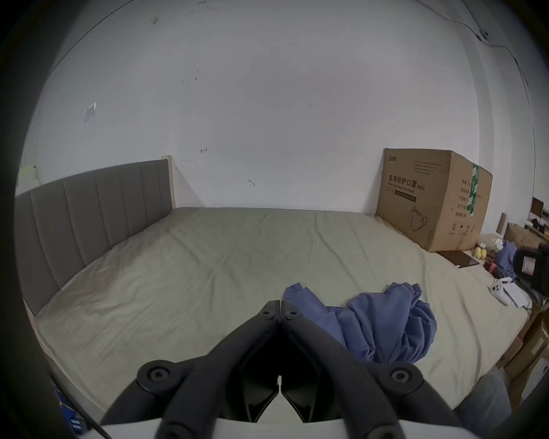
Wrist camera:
How far from the camera would you say the spot at pixel <257, 194> is? Measure in cm. Digits only. Answer: 117.9
Camera distance of the spot at pixel <324, 202>? Measure in cm. Digits only. Answer: 119.3
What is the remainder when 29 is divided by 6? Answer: The remainder is 5.
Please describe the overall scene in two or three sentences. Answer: The photo shows a bed with a grey padded headboard and a pale sheet, placed against a plain white wall. A crumpled blue cloth lies on the bed near a dark gripper, and a large cardboard box stands towards the right. Various smaller items are cluttered along the right-hand edge.
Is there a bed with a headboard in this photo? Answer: Yes, there is.
The blue shirt at pixel <378, 325> closer than the cardboard box at pixel <430, 198>? Yes or no? Answer: Yes
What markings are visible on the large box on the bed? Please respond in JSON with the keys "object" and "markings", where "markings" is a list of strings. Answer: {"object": "large cardboard box", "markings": ["dark printed text", "a printed outline drawing of a face mask", "a green strip with pale lettering"]}
Work out how far the bed sheet at pixel <207, 263> is from the camera's viewpoint. Measure in cm. Digits only. Answer: 54.0
